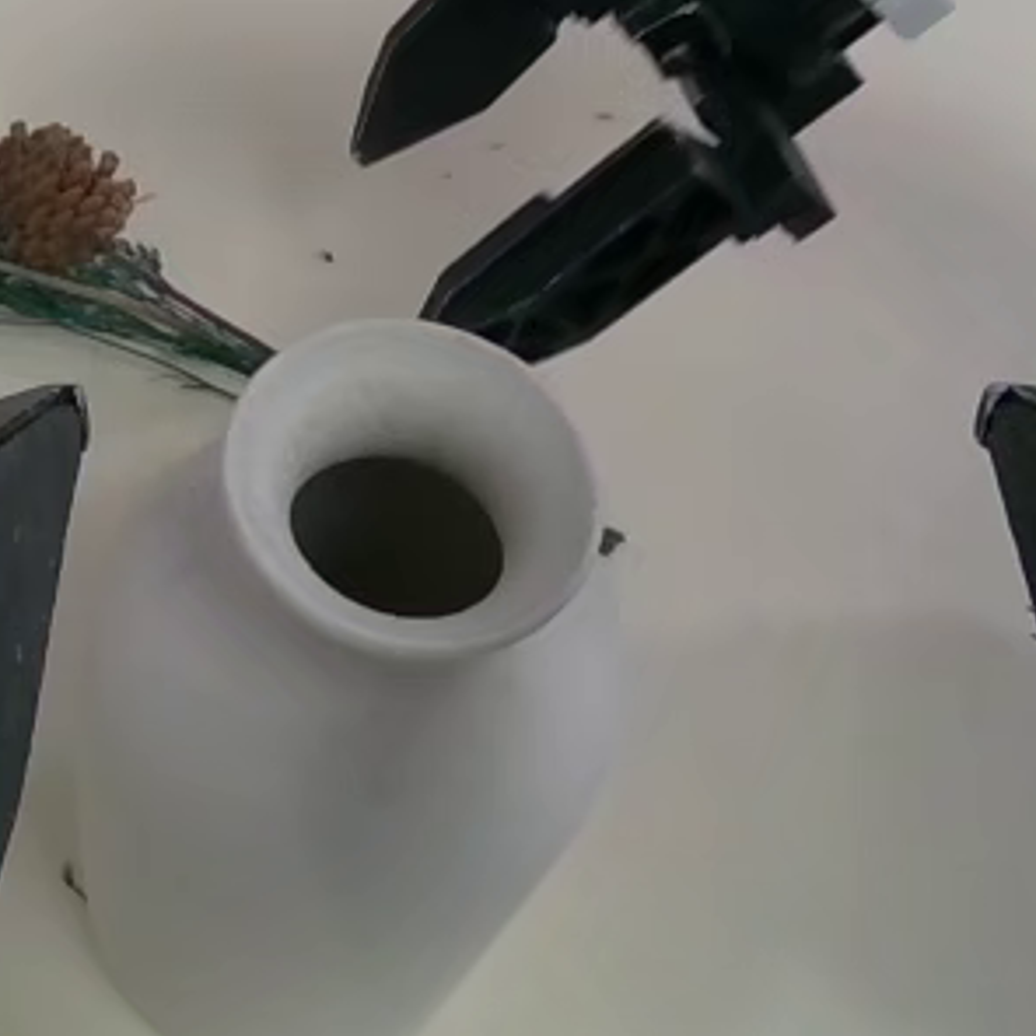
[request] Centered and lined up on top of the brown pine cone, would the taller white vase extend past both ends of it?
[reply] yes
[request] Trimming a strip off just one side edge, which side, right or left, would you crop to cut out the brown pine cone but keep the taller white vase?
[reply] left
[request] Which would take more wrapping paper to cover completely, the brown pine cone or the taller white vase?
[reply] the taller white vase
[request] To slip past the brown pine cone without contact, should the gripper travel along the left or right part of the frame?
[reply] right
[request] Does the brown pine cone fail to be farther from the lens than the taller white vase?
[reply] no
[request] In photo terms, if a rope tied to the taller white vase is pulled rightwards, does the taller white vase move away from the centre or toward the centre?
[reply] toward the centre
